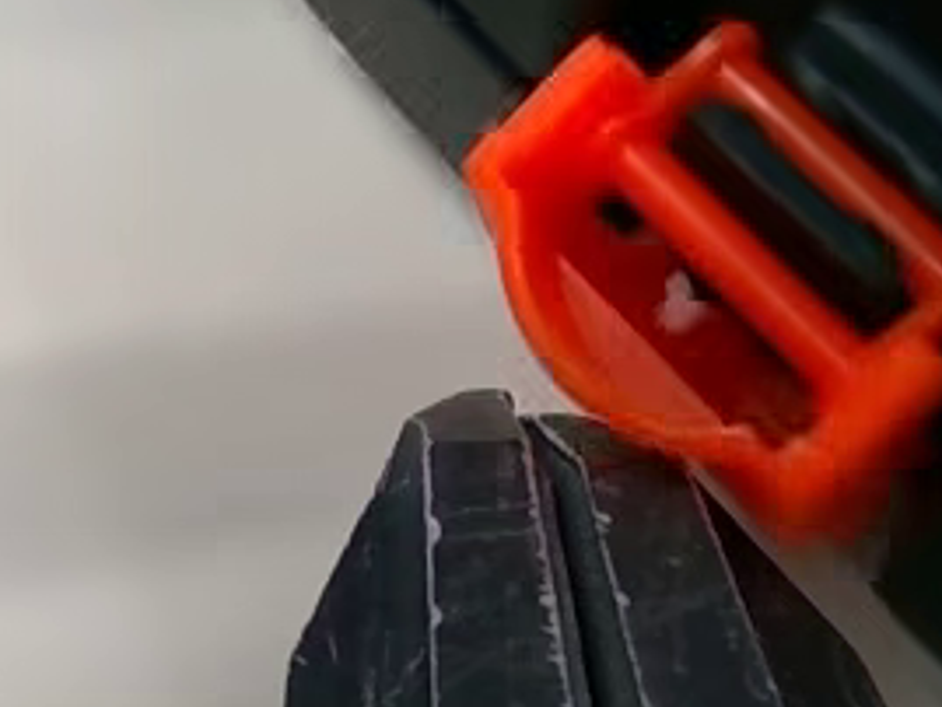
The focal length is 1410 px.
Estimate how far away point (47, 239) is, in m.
0.125
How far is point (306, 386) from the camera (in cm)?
11.7
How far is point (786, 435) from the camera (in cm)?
7.5
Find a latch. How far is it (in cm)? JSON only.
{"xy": [744, 274], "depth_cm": 7.5}
